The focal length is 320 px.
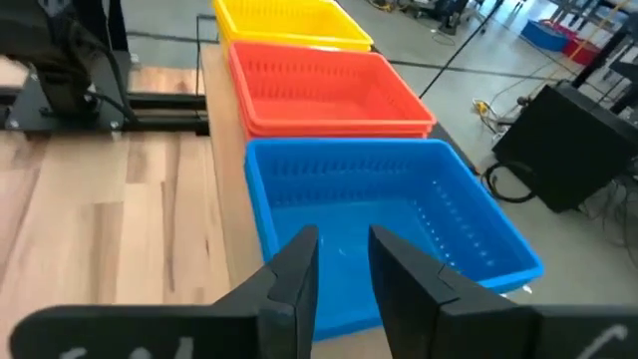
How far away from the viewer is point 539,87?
3.47 m

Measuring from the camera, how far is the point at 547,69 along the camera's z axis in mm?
3967

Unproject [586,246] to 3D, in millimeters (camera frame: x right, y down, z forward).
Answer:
(1556, 375, 1843)

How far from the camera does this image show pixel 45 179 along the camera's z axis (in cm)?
38.6

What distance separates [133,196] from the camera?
0.40m

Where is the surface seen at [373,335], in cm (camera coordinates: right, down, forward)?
(3.5, 9.5, 19.8)

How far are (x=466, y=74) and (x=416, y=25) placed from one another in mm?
1180

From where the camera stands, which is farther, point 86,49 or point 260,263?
point 86,49

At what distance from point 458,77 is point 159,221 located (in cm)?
332.7

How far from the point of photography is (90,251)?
34.2cm

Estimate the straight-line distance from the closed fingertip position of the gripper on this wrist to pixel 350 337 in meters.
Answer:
0.11

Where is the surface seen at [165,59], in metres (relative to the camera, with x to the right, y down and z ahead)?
(-1.016, -0.827, 2.179)

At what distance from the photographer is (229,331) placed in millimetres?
35

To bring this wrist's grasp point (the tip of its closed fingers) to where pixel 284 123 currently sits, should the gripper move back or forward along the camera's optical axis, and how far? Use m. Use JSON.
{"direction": "forward", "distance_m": 0.110}

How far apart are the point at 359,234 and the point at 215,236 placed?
216mm

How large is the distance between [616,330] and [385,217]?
0.23 meters

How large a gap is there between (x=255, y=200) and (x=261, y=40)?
175mm

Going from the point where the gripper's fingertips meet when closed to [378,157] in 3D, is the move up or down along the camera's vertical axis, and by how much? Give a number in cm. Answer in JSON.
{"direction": "up", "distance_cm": 3.6}

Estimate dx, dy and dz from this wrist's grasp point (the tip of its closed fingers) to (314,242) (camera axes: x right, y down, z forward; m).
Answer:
(-0.011, -0.002, -0.020)

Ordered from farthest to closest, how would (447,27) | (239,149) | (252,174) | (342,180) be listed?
(447,27) > (239,149) > (342,180) > (252,174)

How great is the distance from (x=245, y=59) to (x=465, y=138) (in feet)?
7.79

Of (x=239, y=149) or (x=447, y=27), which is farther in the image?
(x=447, y=27)

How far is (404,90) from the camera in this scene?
0.955 feet

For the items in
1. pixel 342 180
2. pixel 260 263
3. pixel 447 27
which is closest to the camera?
pixel 260 263

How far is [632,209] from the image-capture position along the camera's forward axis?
7.337 feet

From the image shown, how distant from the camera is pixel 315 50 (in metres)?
0.30

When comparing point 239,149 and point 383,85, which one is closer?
point 239,149
